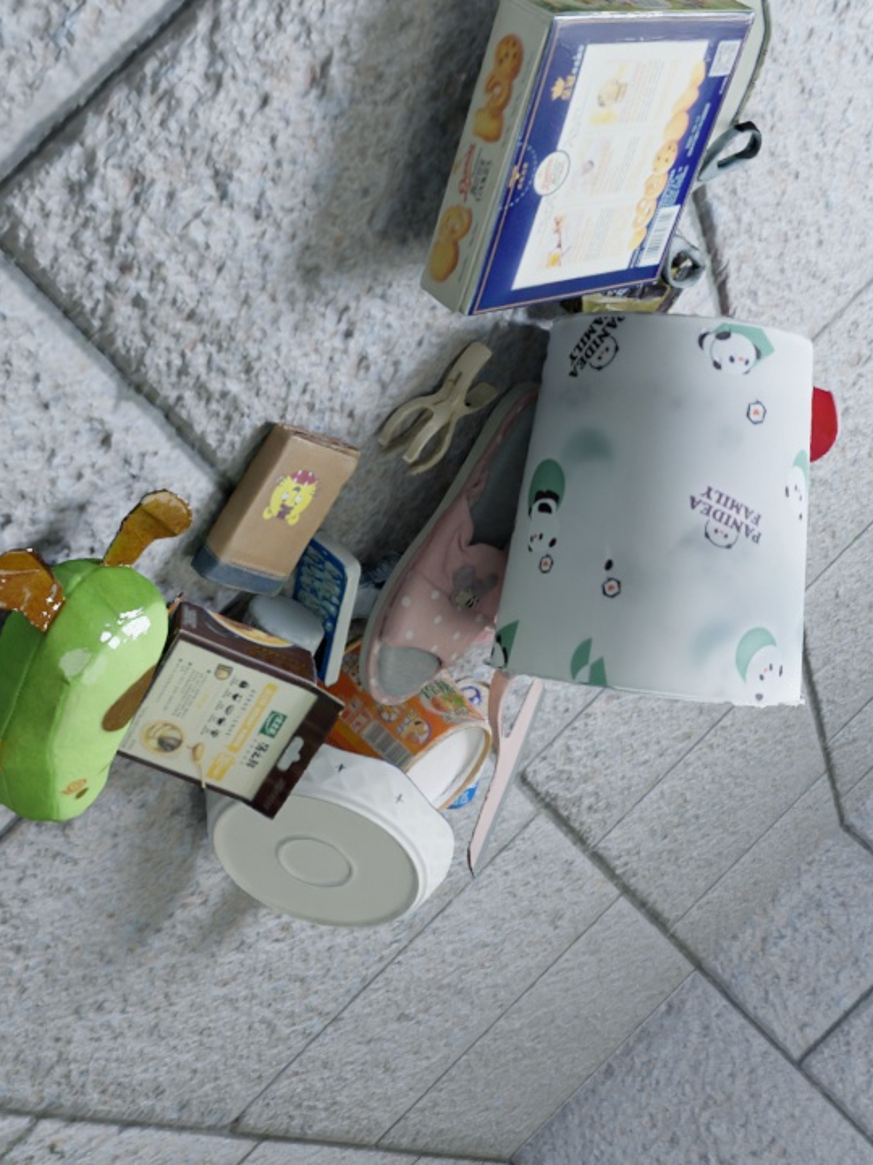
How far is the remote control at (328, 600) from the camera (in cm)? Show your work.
Opposite edges: (348, 552), (320, 682)
Physical size across the view: about 9.7 cm
Apparent size = sqrt((348 - 320)^2 + (682 - 552)^2) = 133 px
Focal length: about 1480 px
Depth = focal length * physical size / apparent size = 1480 * 9.7 / 133 = 107.9 cm
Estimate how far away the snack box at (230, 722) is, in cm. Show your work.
Opposite edges: (154, 672), (325, 743)
Physical size across the view: about 12.7 cm
Apparent size = sqrt((325 - 154)^2 + (743 - 672)^2) = 185 px
Depth = focal length * physical size / apparent size = 1480 * 12.7 / 185 = 101.6 cm
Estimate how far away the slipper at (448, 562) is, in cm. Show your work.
Opposite edges: (536, 395), (361, 682)
Physical size across the view: about 25.4 cm
Apparent size = sqrt((536 - 361)^2 + (682 - 395)^2) = 336 px
Depth = focal length * physical size / apparent size = 1480 * 25.4 / 336 = 111.9 cm
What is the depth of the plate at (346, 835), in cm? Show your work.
Opposite edges: (208, 835), (453, 835)
Physical size across the view: about 19.5 cm
Apparent size = 453 - 208 = 245 px
Depth = focal length * physical size / apparent size = 1480 * 19.5 / 245 = 117.8 cm
